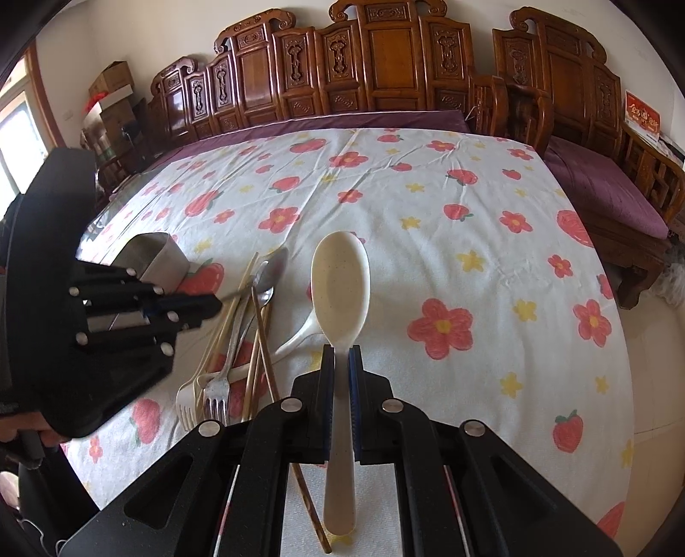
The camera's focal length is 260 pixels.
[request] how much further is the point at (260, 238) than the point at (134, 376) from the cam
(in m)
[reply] I'd say 0.227 m.
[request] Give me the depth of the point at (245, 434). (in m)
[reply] Depth: 0.073 m.
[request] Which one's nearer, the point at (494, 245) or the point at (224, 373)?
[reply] The point at (224, 373) is nearer the lens.
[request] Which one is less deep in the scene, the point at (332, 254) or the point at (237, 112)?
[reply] That's the point at (332, 254).
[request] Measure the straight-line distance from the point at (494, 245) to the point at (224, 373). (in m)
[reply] It comes to 0.296 m.
